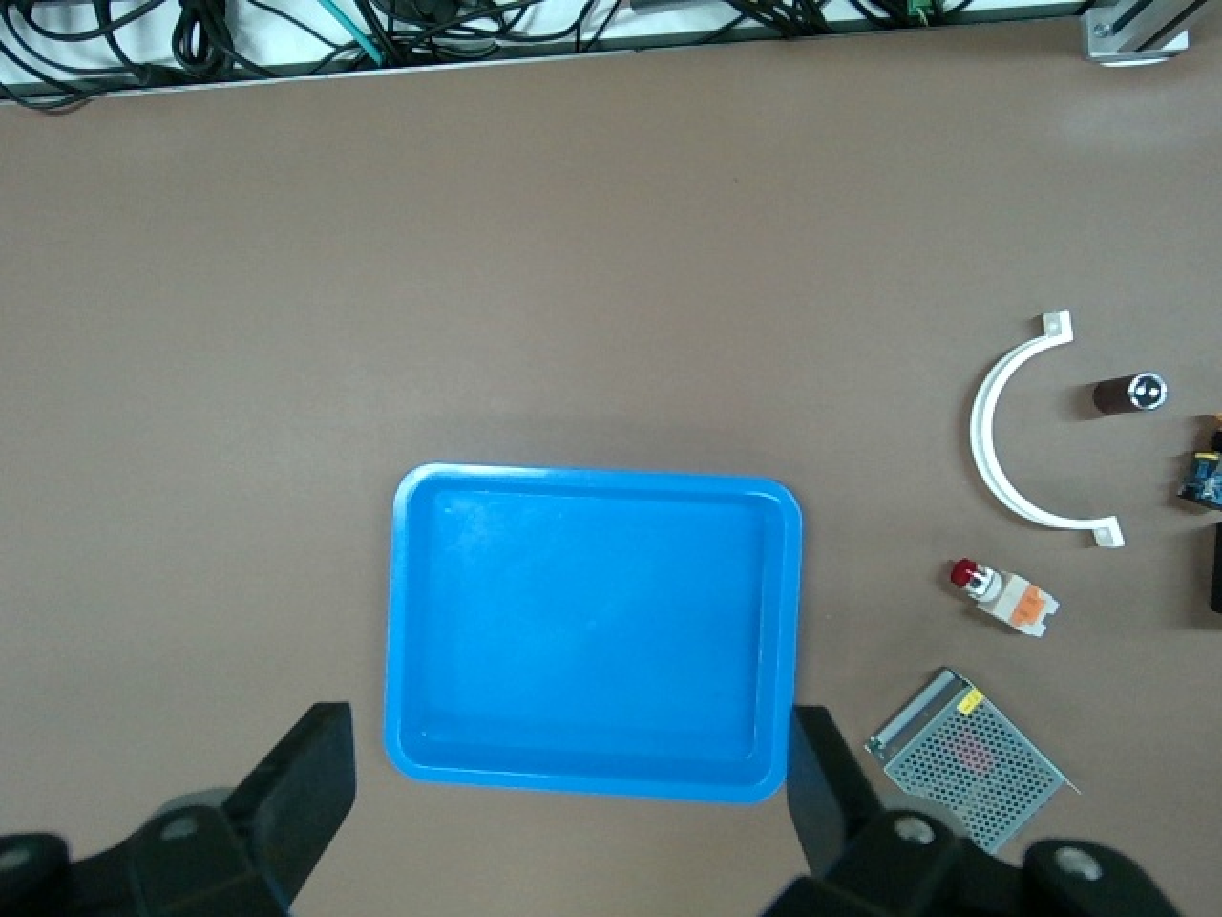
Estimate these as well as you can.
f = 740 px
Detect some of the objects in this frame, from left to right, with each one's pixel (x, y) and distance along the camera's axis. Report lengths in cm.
- blue plastic tray: [587, 631], 63.1 cm
- white bottle: [1011, 598], 59.7 cm
- black cylinder: [1137, 392], 57.4 cm

